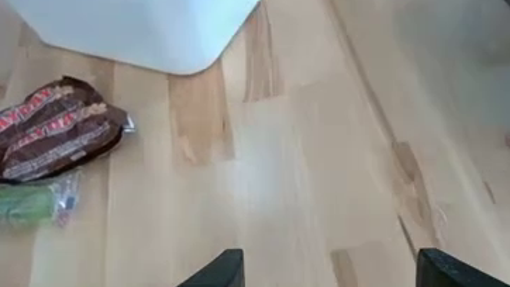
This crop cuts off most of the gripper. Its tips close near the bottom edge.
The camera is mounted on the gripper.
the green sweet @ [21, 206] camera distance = 28.9 centimeters
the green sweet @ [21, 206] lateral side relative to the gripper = left
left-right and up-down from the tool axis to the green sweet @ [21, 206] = 18.7 centimeters left, 5.2 centimeters down
